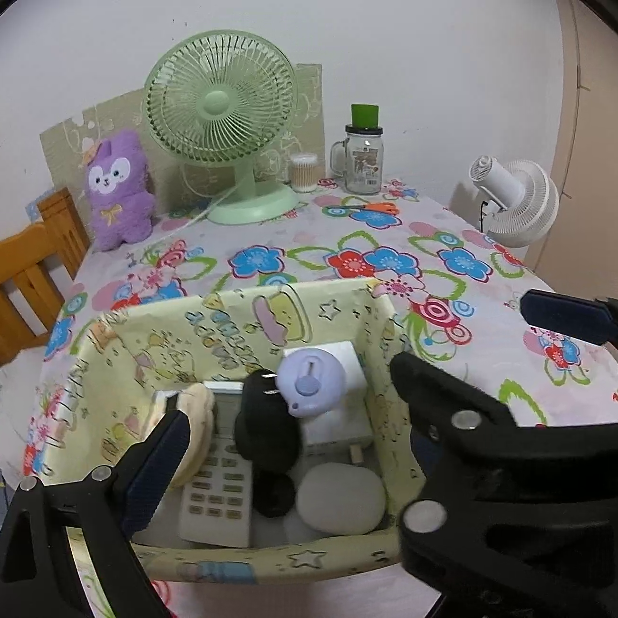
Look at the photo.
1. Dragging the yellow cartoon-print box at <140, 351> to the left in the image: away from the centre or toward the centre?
Away from the centre.
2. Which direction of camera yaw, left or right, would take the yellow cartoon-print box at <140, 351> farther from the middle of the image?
Right.
